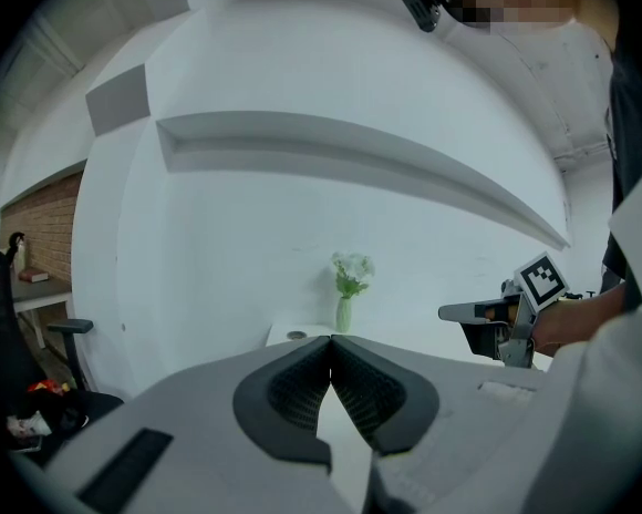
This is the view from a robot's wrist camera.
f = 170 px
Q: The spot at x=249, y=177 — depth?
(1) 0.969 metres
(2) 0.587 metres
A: 2
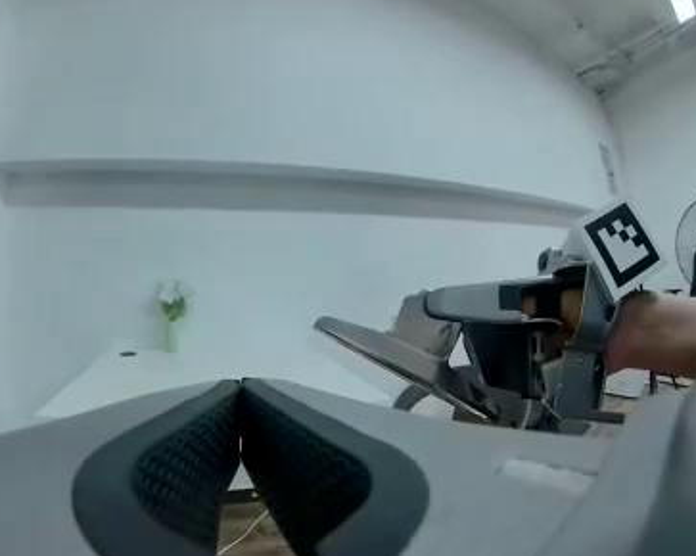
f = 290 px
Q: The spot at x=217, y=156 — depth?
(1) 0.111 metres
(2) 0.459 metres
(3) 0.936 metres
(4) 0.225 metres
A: 3
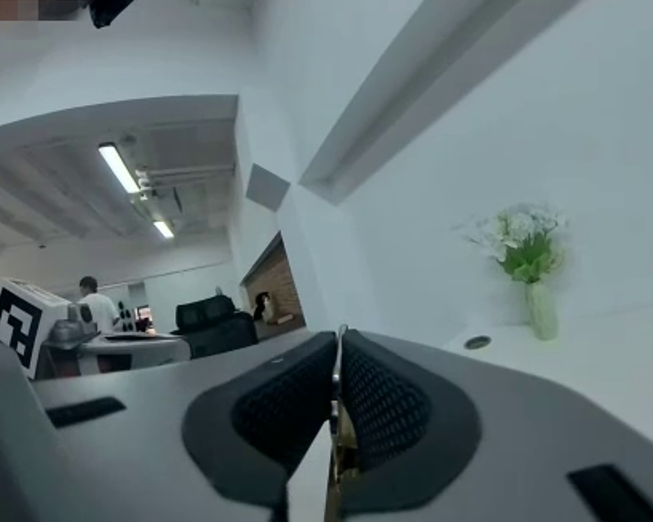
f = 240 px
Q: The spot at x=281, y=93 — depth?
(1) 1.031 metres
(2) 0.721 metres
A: 1
